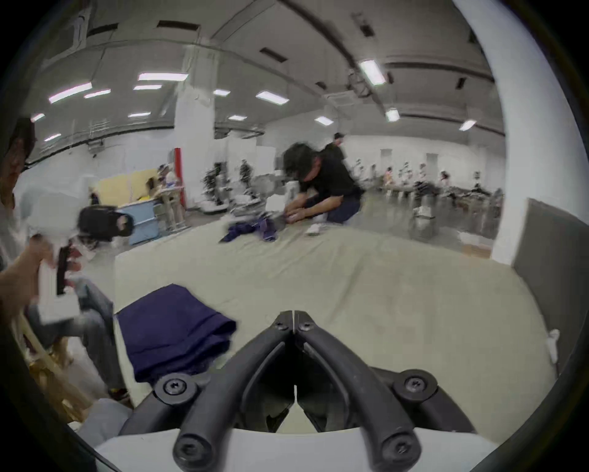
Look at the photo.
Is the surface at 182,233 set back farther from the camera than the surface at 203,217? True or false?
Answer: False.
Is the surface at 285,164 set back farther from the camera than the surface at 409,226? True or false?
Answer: False.
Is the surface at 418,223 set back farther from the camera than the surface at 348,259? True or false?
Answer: True.
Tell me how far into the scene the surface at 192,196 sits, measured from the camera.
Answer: 3.98 m.
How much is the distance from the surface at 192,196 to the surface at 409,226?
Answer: 4.99 m.
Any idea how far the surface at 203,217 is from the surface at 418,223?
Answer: 4.17 m.
